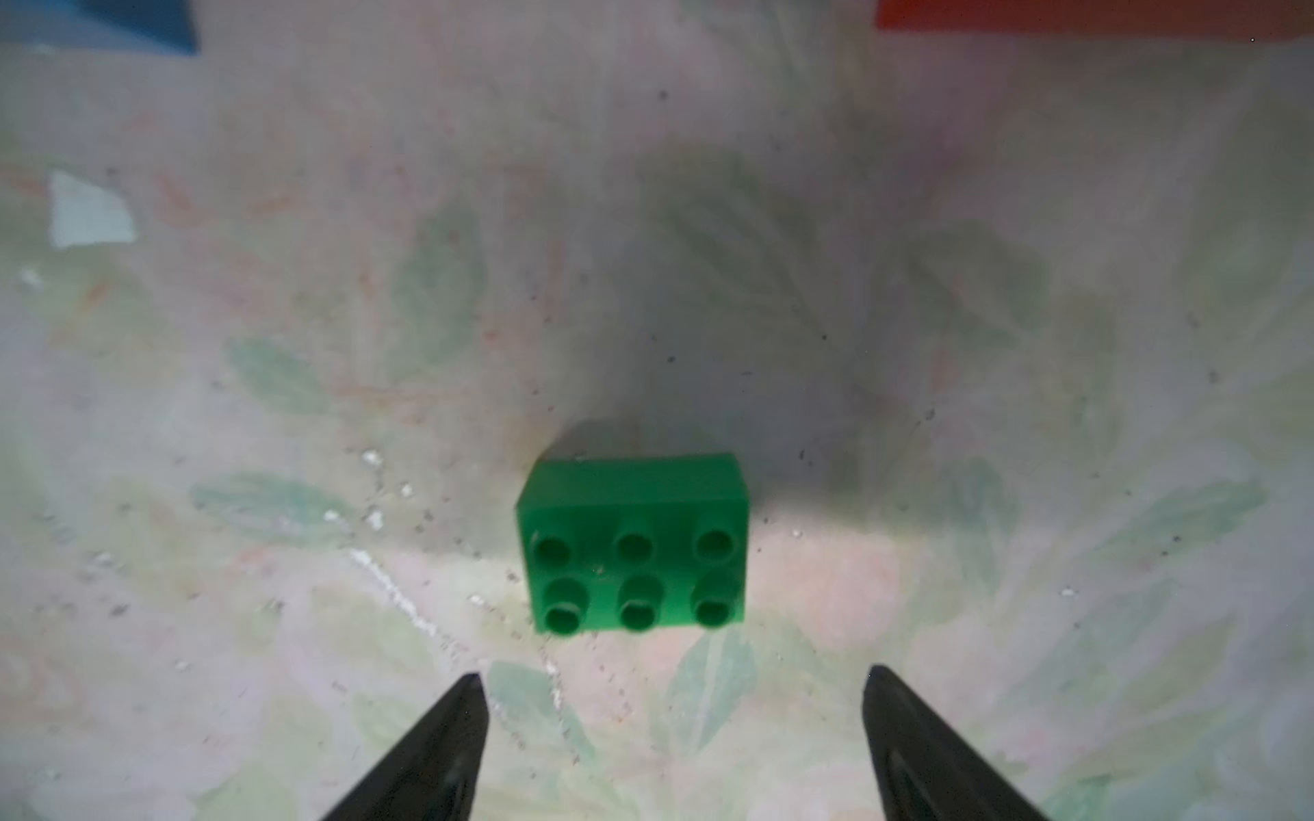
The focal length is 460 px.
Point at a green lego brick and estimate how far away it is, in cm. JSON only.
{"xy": [632, 528], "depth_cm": 9.0}
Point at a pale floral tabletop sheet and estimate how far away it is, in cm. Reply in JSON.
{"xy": [390, 249], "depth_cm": 9.0}
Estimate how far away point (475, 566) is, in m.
0.120
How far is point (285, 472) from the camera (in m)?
0.107
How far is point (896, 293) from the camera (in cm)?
9.7
